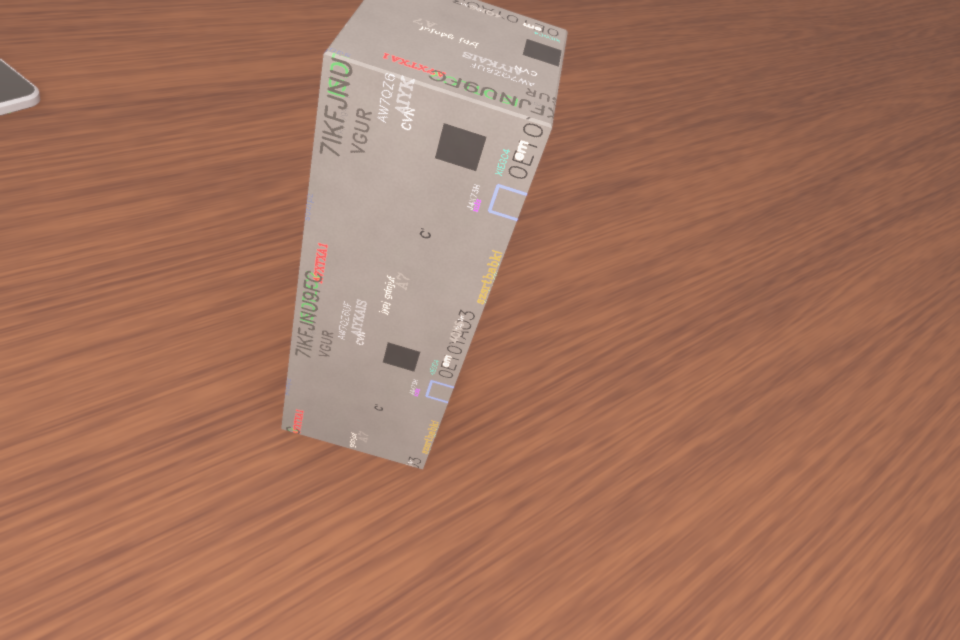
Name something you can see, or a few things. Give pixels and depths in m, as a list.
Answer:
- box (411, 211): 0.241 m

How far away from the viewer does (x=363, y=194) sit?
0.24m

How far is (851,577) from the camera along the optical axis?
0.37 m

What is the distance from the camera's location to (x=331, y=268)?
26.5 cm

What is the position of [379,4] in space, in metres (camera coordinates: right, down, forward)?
(-0.033, -0.105, 0.238)

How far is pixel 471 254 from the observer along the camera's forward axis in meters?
0.25

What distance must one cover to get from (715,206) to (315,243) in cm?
42.1

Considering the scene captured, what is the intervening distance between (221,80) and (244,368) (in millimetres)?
272

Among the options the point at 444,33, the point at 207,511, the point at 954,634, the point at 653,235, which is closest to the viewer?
the point at 444,33

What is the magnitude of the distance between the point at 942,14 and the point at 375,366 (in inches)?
53.72

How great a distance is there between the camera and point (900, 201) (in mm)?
685

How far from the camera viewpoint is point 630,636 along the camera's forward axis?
1.033 ft

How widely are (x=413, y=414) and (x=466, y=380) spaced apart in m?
0.08

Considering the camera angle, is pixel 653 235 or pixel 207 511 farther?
pixel 653 235

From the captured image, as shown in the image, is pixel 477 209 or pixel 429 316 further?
pixel 429 316

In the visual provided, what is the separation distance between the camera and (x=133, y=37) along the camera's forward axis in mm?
536

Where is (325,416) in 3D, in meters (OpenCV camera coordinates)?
(-0.070, 0.044, 0.328)

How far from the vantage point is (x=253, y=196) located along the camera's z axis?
17.67 inches
